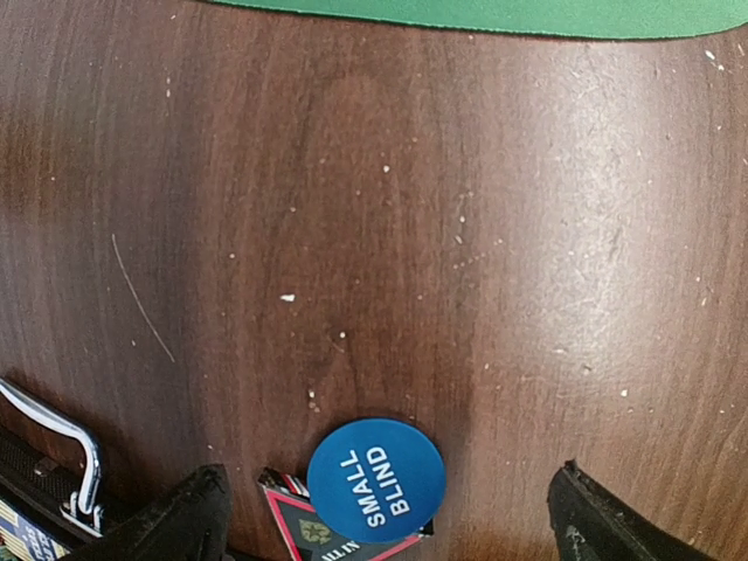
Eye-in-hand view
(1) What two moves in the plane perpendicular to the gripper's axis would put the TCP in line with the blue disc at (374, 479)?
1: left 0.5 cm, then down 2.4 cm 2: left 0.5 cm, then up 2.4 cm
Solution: 1
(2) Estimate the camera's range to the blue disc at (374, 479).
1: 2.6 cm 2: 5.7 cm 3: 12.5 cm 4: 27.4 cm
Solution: 3
